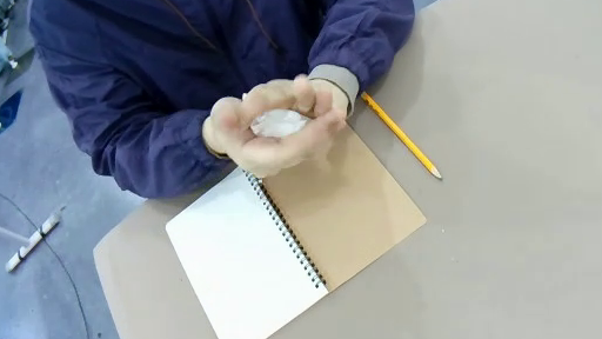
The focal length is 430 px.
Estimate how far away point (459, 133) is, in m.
0.493
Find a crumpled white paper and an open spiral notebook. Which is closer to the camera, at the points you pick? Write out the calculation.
Crumpled white paper: pixel (280, 124), depth ≈ 37.6 cm
Open spiral notebook: pixel (261, 259), depth ≈ 49.9 cm
Comparison: 37.6 < 49.9
Answer: crumpled white paper
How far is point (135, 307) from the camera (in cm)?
52.7
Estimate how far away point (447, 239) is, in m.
0.460
